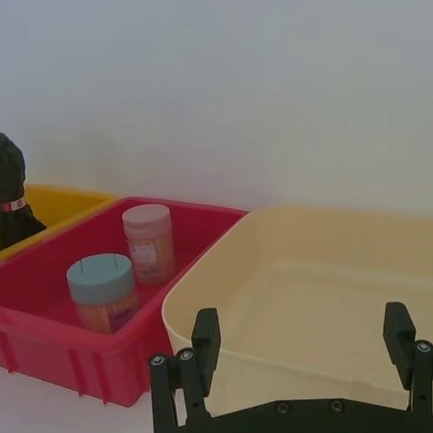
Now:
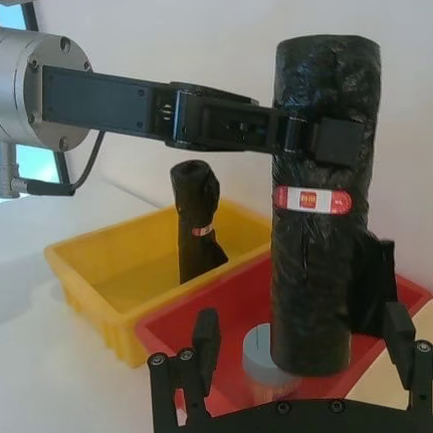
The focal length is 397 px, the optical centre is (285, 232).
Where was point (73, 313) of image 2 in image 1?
out of view
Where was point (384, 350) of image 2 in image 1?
[206, 252]
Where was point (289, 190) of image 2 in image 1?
moved
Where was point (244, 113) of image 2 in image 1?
moved
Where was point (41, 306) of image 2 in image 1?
out of view
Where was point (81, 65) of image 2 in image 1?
out of view
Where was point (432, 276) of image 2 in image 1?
[249, 202]
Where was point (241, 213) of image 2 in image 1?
[61, 191]
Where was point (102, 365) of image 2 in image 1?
out of view
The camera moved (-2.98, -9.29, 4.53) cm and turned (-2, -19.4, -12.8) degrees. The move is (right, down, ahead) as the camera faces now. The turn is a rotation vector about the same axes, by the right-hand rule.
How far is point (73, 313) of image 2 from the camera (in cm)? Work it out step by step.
Same point in image 1: out of view, so can't triangulate
Depth ≈ 44.7 cm
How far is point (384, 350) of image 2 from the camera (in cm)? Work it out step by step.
Same point in image 1: (206, 252)
Lens distortion: small
Without the rotation = (206, 252) rotated by (2, 19.4, 12.8) degrees = (340, 235)
Shift in y = 235 - 350 = -115 px
Pixels from centre = 235 - 232 = 3 px
Depth = (focal length · move down - pixels from centre · move ahead) / shift = (397 · (-9.29) - 3 · 4.53) / (-115) = (-3688.13 - 13.59) / (-115) = -3701.72 / (-115) = 32.2 cm
